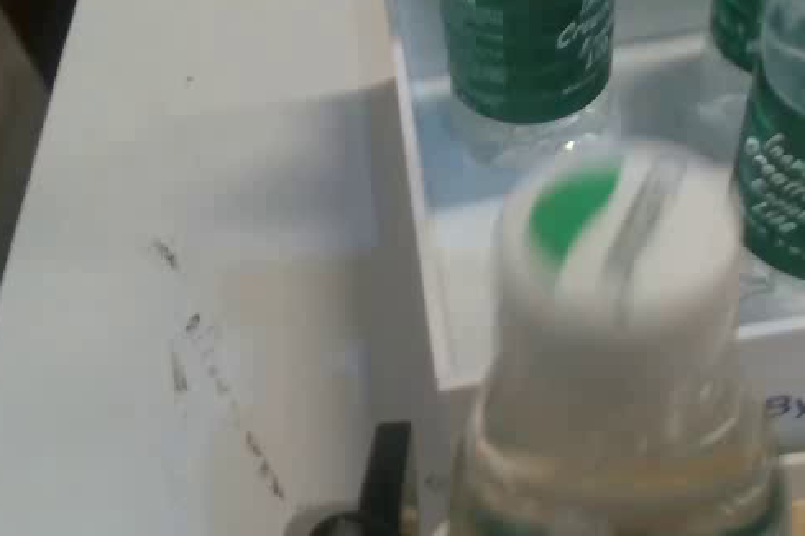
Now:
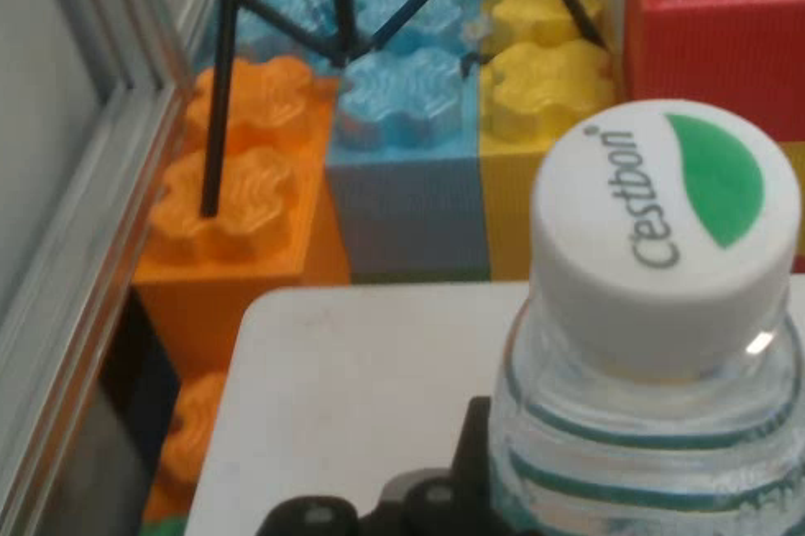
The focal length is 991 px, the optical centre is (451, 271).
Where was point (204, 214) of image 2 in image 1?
out of view
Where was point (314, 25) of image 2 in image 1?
out of view
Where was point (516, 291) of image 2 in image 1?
out of view
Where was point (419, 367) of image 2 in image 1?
out of view
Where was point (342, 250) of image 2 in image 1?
out of view
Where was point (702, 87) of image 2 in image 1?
out of view
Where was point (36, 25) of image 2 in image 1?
out of view
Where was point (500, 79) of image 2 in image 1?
out of view
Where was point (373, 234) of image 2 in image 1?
out of view
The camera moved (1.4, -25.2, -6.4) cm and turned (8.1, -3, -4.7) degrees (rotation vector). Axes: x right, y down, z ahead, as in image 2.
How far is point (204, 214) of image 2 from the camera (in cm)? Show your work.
Same point in image 1: out of view, so can't triangulate
Estimated depth ~ 87.0 cm
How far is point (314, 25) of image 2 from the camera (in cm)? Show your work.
Same point in image 1: out of view, so can't triangulate
Estimated depth ~ 106.9 cm
